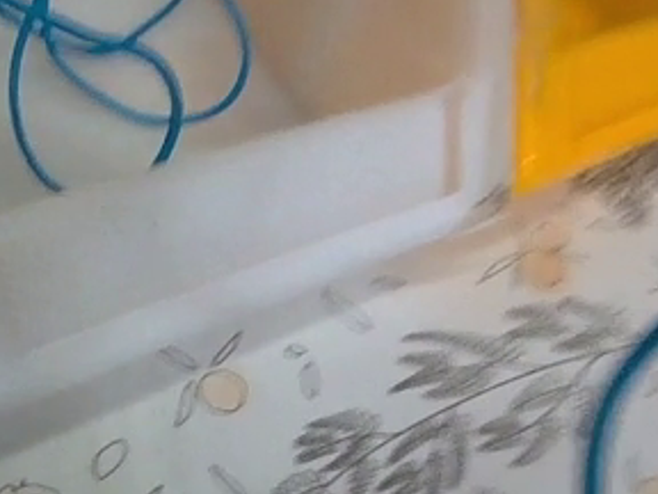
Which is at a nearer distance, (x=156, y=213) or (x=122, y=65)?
(x=156, y=213)

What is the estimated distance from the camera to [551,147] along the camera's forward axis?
7.35 inches

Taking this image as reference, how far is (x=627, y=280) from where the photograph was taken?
0.227 m

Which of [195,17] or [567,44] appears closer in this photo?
[567,44]

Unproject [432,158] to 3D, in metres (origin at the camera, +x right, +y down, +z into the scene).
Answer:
(0.020, -0.016, 0.172)

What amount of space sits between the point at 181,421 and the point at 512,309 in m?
0.085

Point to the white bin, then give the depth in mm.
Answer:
(343, 202), 160 mm

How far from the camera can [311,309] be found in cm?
19.0

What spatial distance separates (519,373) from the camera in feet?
0.652

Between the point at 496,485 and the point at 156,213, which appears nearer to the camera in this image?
the point at 156,213

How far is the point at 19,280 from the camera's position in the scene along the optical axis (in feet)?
0.410

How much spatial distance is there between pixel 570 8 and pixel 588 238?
0.089m

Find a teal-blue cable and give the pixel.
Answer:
(595, 456)

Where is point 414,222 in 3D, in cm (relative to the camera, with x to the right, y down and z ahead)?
(1.6, -0.4, 17.1)

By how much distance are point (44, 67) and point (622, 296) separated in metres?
0.148

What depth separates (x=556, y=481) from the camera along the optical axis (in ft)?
0.609

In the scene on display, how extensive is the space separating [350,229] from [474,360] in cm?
5.3

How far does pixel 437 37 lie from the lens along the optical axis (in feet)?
0.576

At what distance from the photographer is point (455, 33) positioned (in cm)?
17.1
